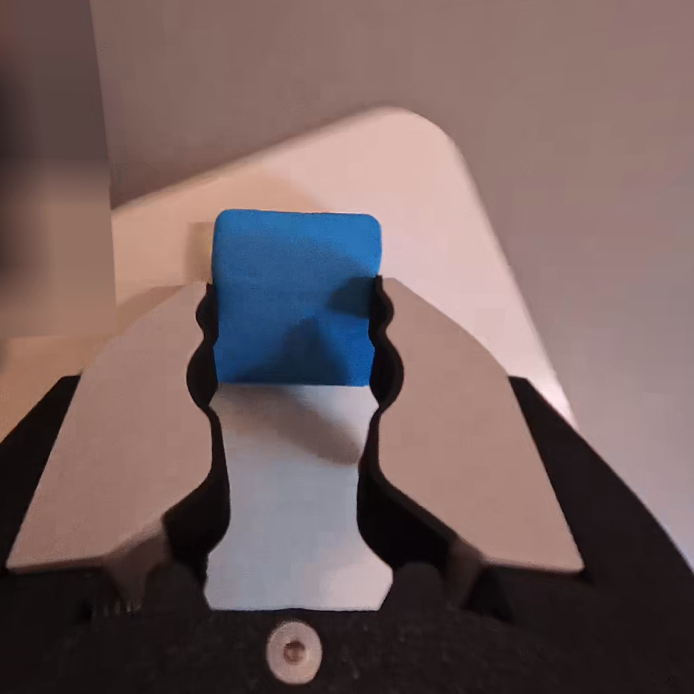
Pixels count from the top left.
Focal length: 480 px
A string stretched from the spot at pixel x=634, y=467 to the whiteboard near x=433, y=211 would measure 105 mm.
A string stretched from the spot at pixel x=156, y=503 to the blue eraser near x=292, y=303 would measure 78 mm.
A string stretched from the spot at pixel x=631, y=480 to the spot at pixel x=303, y=258 would measure 128 mm.
A string stretched from the spot at pixel x=173, y=447 to the spot at pixel x=417, y=487 would measure 39 mm.
The whiteboard near x=433, y=211 appears at a camera distance of 162 mm.
Between the spot at pixel x=631, y=480 and the blue eraser near x=292, y=303, the greater distance from the camera belongs to the spot at pixel x=631, y=480.
Out of the spot at pixel x=634, y=467 and the spot at pixel x=156, y=503, the one further from the camera is the spot at pixel x=634, y=467.
Relative to the camera, the spot at pixel x=563, y=192 sits at a depth of 168 mm.
